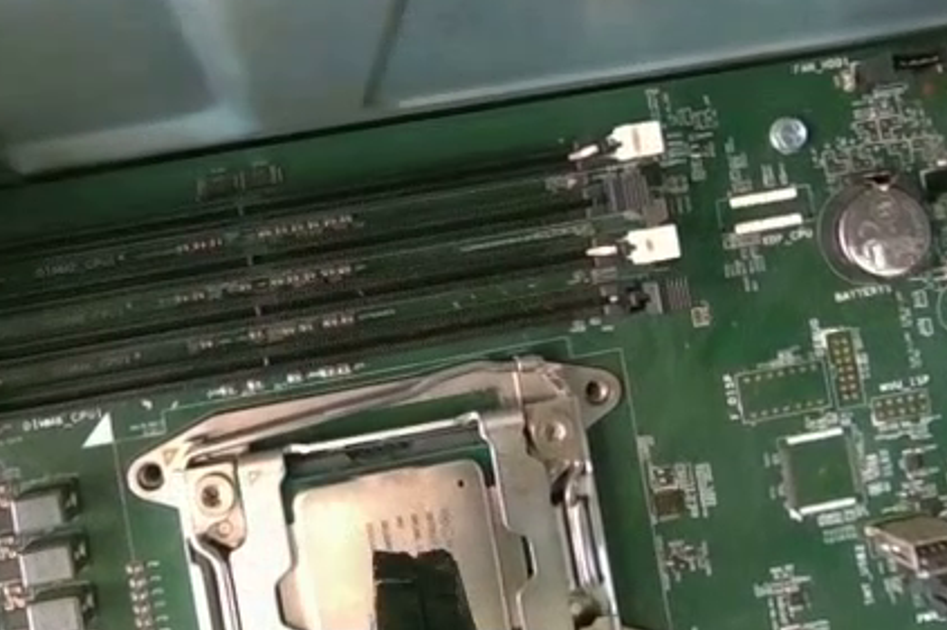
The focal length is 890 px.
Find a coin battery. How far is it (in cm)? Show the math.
Pixel: (874, 227)
Opposite edges: (822, 247), (928, 211)
Size in pixels = sqrt((928 - 822)^2 + (247 - 211)^2) = 112 px
Real size: about 2.3 cm
Depth = focal length * real size / size in pixels = 890 * 2.3 / 112 = 18.3 cm
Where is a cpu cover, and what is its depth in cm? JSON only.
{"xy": [548, 471], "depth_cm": 18.0}
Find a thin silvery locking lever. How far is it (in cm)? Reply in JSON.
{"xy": [322, 409], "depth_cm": 18.1}
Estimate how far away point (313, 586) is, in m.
0.174
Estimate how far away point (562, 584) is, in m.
0.177
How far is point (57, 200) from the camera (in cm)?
18.2
